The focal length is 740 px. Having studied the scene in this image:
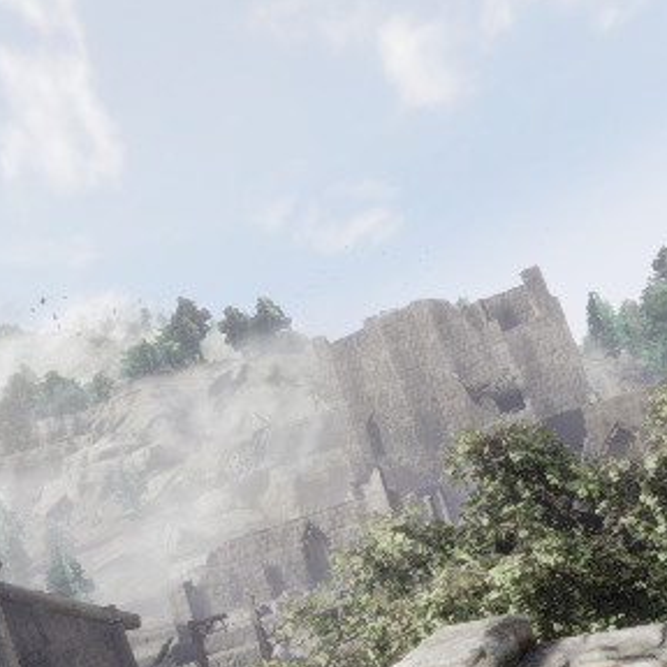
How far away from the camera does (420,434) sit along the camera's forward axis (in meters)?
62.9

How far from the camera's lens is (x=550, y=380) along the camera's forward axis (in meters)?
61.1

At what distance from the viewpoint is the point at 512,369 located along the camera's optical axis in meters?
54.4

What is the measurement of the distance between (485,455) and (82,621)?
52.1ft

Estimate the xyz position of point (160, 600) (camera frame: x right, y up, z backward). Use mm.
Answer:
(-16838, -26371, -68717)

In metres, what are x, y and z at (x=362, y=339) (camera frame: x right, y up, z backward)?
(2.45, -1.03, -65.42)

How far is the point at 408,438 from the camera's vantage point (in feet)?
206

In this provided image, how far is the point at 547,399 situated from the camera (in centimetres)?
6093

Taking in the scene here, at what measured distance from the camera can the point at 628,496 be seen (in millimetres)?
9804

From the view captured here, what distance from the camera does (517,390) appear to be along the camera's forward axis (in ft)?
189

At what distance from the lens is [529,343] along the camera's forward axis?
203ft

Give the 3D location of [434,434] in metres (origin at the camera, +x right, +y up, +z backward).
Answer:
(8.49, -9.00, -62.60)

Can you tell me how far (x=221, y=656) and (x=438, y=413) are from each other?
30735 mm

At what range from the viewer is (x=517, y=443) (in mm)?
10185
